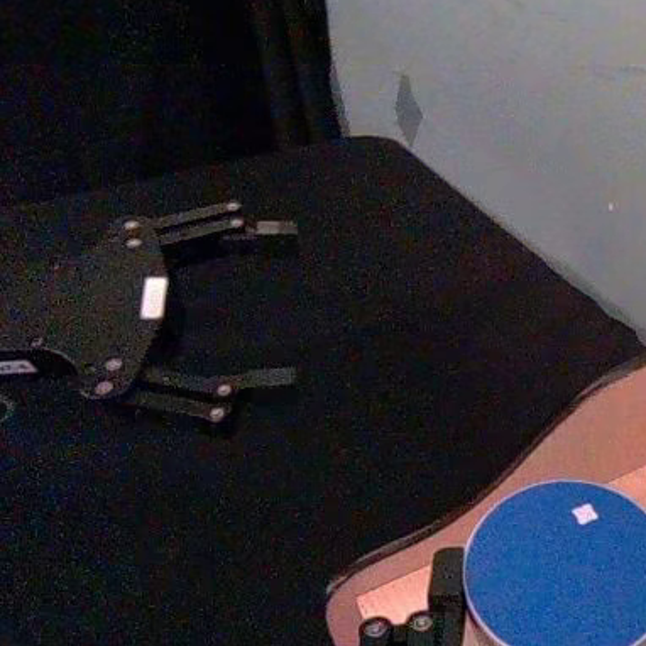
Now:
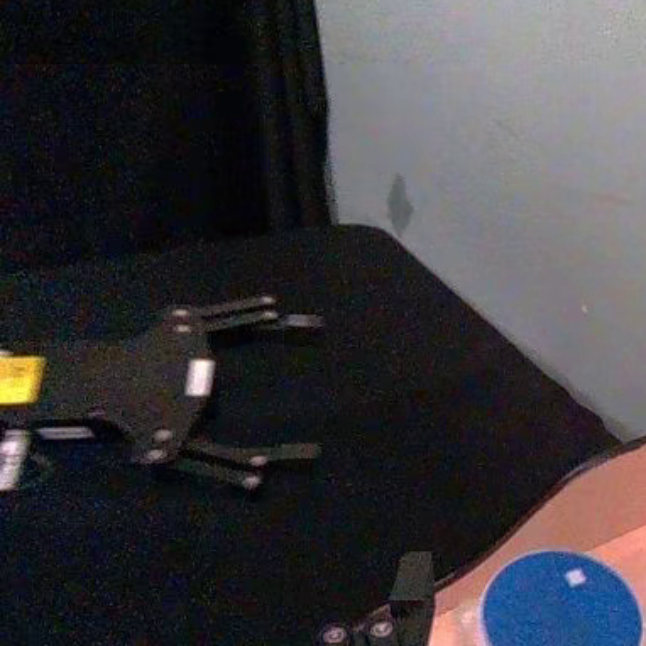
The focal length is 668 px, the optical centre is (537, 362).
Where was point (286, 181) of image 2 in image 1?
[289, 95]
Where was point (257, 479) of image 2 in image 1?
[224, 410]
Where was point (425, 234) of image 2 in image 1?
[436, 138]
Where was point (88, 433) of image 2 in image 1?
[29, 367]
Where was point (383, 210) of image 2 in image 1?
[391, 117]
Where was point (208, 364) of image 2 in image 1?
[164, 281]
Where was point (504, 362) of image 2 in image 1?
[526, 274]
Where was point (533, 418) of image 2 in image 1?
[558, 333]
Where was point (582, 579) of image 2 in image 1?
[594, 516]
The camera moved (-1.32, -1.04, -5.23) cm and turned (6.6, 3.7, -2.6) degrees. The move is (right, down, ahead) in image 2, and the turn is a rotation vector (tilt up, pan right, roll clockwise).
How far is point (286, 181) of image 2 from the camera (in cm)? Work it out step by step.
Same point in image 1: (289, 95)
Lens distortion: small
Corrected for the turn = (289, 95) rotated by (-6.6, -3.7, 2.6) degrees = (260, 164)
Parallax in x = 260 - 286 = -26 px
Pixels from centre = 260 - 537 = -277 px
Depth = (focal length * move right - pixels from centre * move ahead) / parallax = (668 * (-1.32) - (-277) * (-5.23)) / (-26) = (-881.76 - 1448.71) / (-26) = -2330.47 / (-26) = 89.6 cm
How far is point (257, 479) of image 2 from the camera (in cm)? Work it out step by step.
Same point in image 1: (224, 410)
Lens distortion: small
Corrected for the turn = (224, 410) rotated by (-6.6, -3.7, 2.6) degrees = (161, 475)
Parallax in x = 161 - 257 = -96 px
Pixels from centre = 161 - 537 = -376 px
Depth = (focal length * move right - pixels from centre * move ahead) / parallax = (668 * (-1.32) - (-376) * (-5.23)) / (-96) = (-881.76 - 1966.48) / (-96) = -2848.24 / (-96) = 29.7 cm
